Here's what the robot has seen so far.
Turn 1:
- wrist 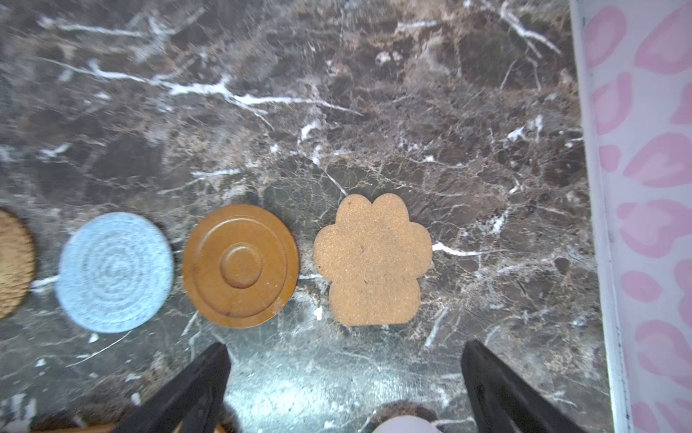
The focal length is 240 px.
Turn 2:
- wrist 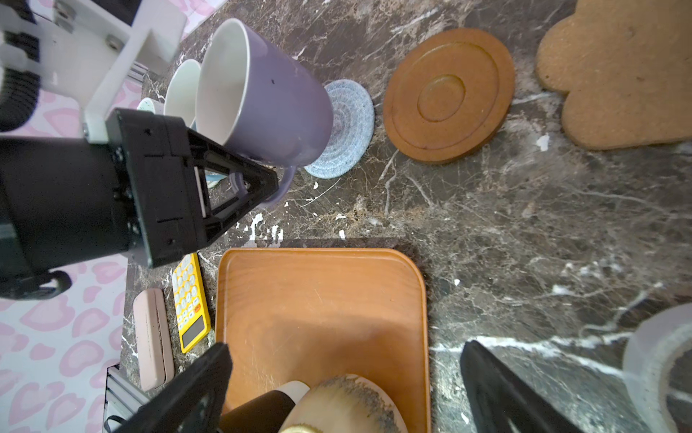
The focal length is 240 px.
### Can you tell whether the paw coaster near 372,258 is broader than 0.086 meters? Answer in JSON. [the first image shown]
{"estimate": true}

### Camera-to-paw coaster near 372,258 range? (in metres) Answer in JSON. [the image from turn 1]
{"estimate_m": 0.239}

